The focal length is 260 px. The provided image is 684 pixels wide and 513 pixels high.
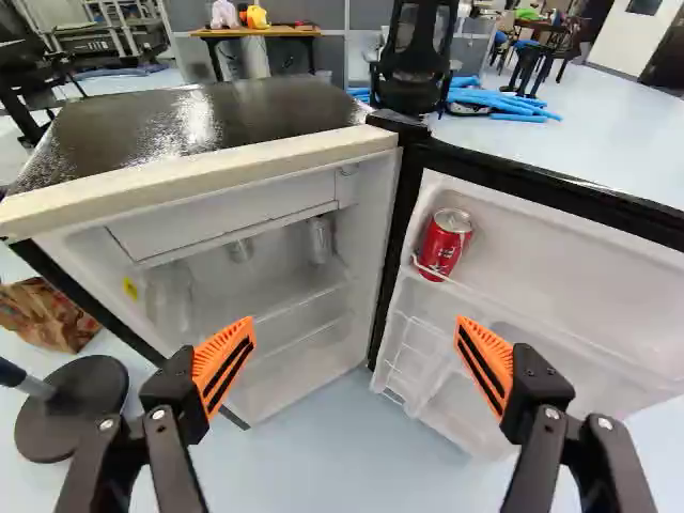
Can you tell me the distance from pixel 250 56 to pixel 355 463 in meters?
3.428

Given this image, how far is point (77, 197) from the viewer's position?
0.225 metres

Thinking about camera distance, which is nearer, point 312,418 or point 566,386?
point 566,386

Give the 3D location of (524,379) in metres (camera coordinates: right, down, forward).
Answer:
(0.078, 0.052, 0.115)

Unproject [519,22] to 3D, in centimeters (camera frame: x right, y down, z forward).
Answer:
(270.2, -393.0, 400.9)

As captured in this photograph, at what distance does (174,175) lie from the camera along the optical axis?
0.255 metres

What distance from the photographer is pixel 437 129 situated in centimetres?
250.4

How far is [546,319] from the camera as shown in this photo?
0.361 metres

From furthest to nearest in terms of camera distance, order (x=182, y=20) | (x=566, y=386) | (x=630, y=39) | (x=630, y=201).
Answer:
(x=630, y=39)
(x=182, y=20)
(x=630, y=201)
(x=566, y=386)

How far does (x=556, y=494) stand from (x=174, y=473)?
1.032 m

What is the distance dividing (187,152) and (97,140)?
0.425 ft

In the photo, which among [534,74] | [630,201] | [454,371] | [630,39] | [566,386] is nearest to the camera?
[566,386]

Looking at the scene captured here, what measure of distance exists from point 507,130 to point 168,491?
10.782 feet

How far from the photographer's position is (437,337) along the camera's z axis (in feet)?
1.539

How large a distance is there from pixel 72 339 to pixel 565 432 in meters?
1.363

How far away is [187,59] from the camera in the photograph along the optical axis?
2525 mm

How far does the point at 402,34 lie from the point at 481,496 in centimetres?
219.1

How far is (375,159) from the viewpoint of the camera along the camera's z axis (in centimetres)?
41.4

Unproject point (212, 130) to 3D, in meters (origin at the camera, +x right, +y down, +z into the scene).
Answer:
(-0.185, -0.177, 0.334)

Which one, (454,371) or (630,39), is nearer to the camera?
(454,371)

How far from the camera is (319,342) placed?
2.817 feet

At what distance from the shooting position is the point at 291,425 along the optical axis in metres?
0.780

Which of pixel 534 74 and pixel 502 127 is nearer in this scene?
pixel 502 127
